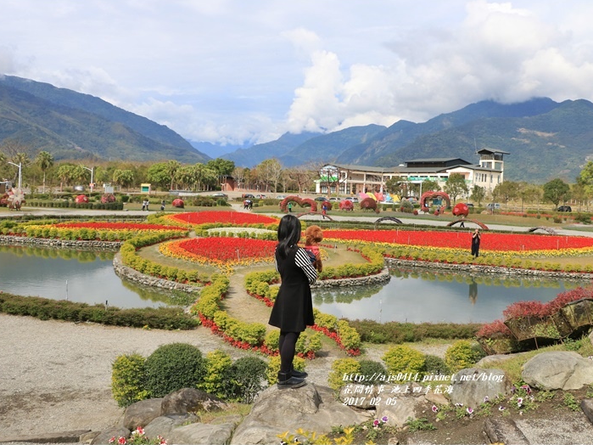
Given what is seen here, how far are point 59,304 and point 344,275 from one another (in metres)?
11.3

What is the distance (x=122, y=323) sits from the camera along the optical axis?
47.5ft

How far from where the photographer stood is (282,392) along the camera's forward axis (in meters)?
6.58

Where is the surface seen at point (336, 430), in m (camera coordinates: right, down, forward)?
(0.49, 2.54, 5.92)

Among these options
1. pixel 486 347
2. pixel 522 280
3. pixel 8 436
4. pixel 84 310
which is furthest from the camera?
pixel 522 280

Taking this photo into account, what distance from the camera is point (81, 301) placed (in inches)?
716

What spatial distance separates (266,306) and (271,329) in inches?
104

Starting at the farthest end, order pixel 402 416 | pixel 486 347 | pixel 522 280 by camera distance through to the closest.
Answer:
pixel 522 280 > pixel 486 347 > pixel 402 416

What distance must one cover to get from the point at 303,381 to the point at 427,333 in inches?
298

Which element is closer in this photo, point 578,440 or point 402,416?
point 578,440

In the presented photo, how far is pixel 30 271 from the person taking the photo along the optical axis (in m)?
24.1

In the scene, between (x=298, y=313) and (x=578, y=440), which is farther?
(x=298, y=313)

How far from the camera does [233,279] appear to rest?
67.0 ft

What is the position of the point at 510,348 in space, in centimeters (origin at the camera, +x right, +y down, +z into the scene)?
(432, 255, 968)

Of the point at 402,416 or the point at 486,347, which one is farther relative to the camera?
the point at 486,347

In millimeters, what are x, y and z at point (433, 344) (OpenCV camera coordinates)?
(3704, 3300, 13043)

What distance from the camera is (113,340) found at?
13.1 m

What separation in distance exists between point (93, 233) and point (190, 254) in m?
10.8

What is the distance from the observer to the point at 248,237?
31825 millimetres

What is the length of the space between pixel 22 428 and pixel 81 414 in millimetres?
926

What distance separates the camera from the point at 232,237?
30.9m

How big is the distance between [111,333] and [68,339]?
3.64ft

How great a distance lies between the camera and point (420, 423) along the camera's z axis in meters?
5.91
